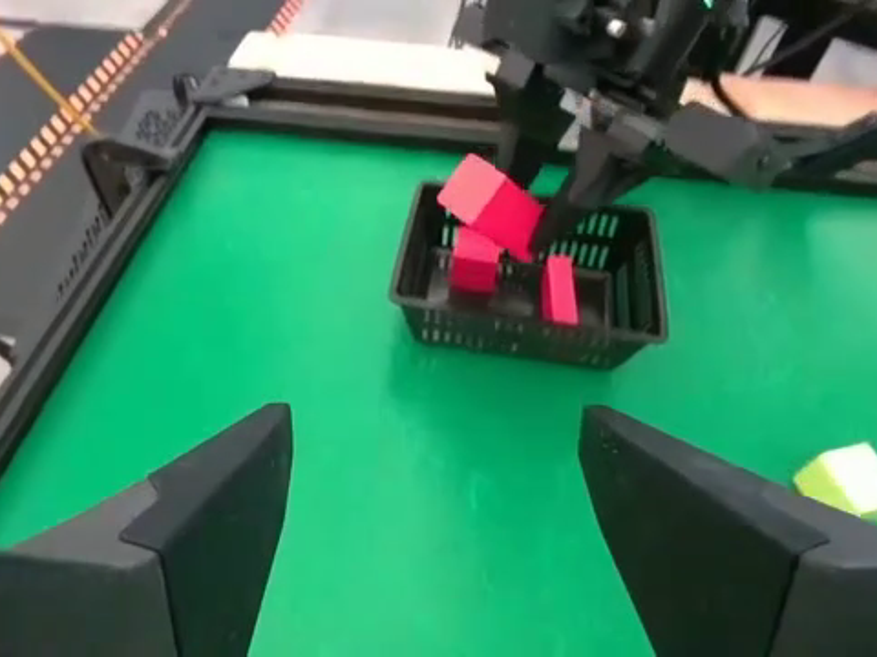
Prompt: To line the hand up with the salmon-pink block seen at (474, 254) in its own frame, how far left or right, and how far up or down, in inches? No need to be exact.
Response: 2 in to the right / 1 in down.

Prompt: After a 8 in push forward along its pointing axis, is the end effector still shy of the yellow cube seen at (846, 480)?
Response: No.

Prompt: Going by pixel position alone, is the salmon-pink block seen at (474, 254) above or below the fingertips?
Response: Above.

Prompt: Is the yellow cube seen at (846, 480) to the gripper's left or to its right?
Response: Right.

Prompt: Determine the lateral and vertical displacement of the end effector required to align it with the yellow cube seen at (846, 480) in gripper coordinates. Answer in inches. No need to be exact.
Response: 9 in to the right / 4 in down.

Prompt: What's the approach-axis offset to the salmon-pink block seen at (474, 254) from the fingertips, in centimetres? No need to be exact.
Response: Around 27 cm.

